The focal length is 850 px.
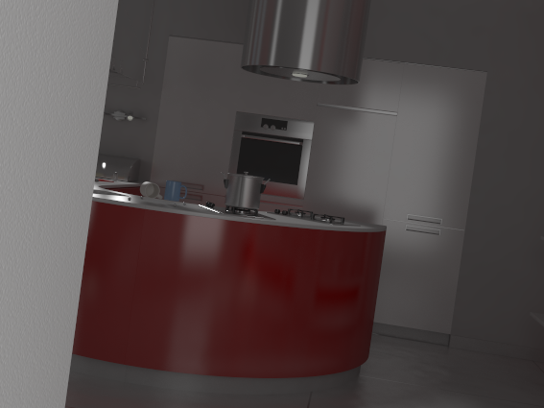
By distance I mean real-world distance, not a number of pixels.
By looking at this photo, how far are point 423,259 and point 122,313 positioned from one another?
2.89 m

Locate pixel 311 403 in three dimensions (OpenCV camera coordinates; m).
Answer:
(0.19, 1.00, 4.30)

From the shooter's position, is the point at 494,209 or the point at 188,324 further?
the point at 494,209

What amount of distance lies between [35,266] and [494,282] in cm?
582

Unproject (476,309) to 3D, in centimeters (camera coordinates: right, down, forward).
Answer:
(149, 77, 633)

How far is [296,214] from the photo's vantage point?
4.85 metres

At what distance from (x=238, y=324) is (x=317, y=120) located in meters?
2.57

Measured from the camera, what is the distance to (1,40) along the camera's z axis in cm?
66

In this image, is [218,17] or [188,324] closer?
[188,324]

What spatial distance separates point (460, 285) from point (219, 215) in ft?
9.18

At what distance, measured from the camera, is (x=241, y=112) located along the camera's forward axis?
6.46 metres

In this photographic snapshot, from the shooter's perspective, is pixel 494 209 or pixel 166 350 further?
pixel 494 209

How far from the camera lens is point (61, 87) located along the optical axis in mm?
811

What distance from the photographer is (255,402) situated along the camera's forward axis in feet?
13.7

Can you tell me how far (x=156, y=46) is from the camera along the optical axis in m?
6.51

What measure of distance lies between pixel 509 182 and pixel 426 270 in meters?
0.88

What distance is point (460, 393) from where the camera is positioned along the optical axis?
16.3 ft

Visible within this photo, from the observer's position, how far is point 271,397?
4294 mm

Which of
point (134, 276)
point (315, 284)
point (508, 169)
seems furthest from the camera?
point (508, 169)

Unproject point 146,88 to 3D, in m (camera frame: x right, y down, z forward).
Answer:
(-0.97, -0.89, 6.53)

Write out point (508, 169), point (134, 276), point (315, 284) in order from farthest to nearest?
point (508, 169) > point (315, 284) > point (134, 276)

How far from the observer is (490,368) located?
19.0ft

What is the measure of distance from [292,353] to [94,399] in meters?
1.05
